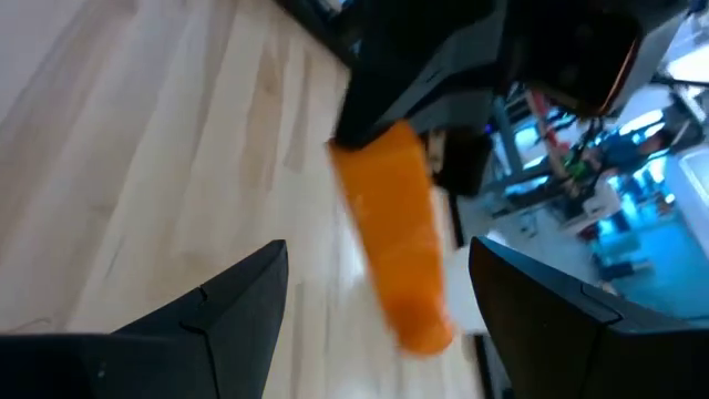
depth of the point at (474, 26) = 0.133 meters
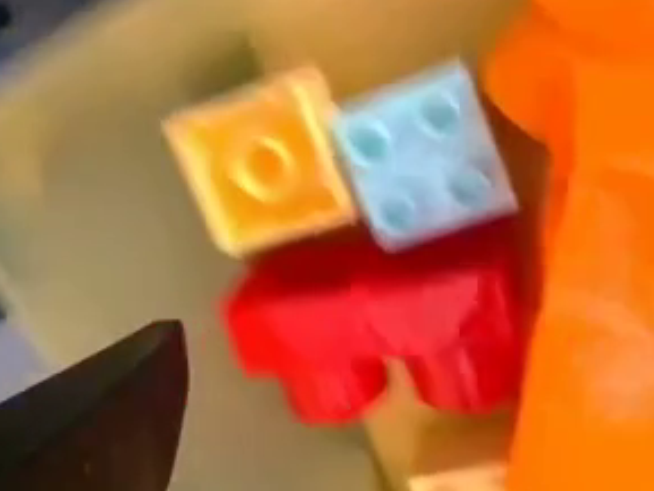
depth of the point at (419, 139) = 0.150 meters
